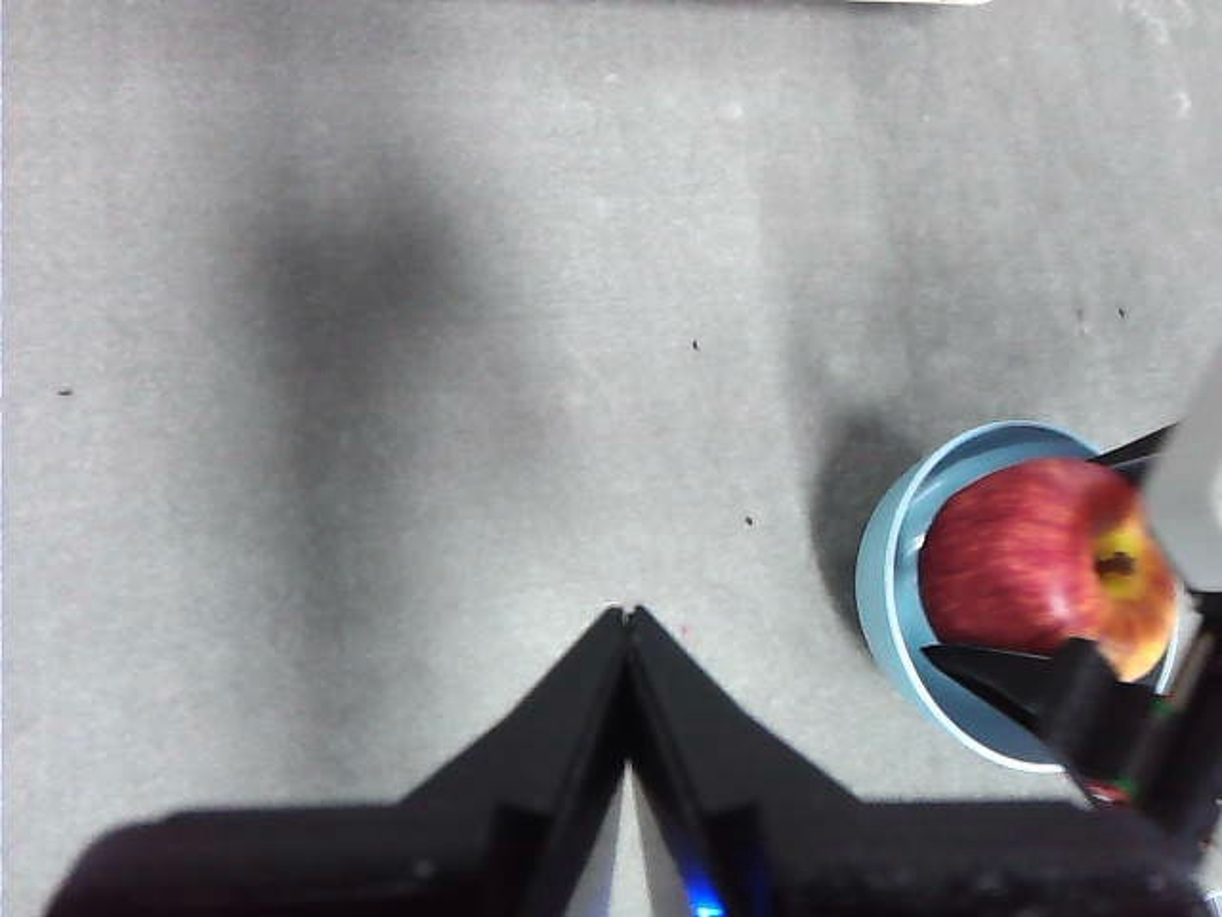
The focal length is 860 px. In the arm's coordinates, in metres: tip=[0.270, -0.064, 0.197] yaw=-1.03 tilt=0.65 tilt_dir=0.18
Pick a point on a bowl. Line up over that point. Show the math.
Bowl: at (898, 629)
Spot straight below the gripper: (487, 671)
Gap right in the image ≈ 0.134 m
Gap up in the image ≈ 0.014 m
Image right, in the arm's axes = (cos(yaw), sin(yaw)) = (cos(-1.03), sin(-1.03)) = (0.515, -0.857)
Image up, in the arm's axes = (-sin(yaw), cos(yaw)) = (0.857, 0.515)
Move = gap right × image right + gap up × image up = 0.134 × (0.515, -0.857) + 0.014 × (0.857, 0.515) = (0.081, -0.108) m
Target = tip + move = (0.270, -0.064) + (0.081, -0.108) = (0.351, -0.172) m
Length of the move = √(0.081² + (-0.108)²) = 0.135 m
Lined up already (within 0.02 m)? 0.135 ≥ 0.02, so no
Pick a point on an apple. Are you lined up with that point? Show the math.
Apple: at (1041, 554)
Spot straight below the gripper: (487, 671)
Gap right in the image ≈ 0.167 m
Gap up in the image ≈ 0.036 m
Image right, in the arm's axes = (cos(yaw), sin(yaw)) = (cos(-1.03), sin(-1.03)) = (0.515, -0.857)
Image up, in the arm's axes = (-sin(yaw), cos(yaw)) = (0.857, 0.515)
Move = gap right × image right + gap up × image up = 0.167 × (0.515, -0.857) + 0.036 × (0.857, 0.515) = (0.117, -0.125) m
Target = tip + move = (0.270, -0.064) + (0.117, -0.125) = (0.387, -0.189) m
Length of the move = √(0.117² + (-0.125)²) = 0.171 m
Lined up (within 0.02 m)? 0.171 ≥ 0.02, so no
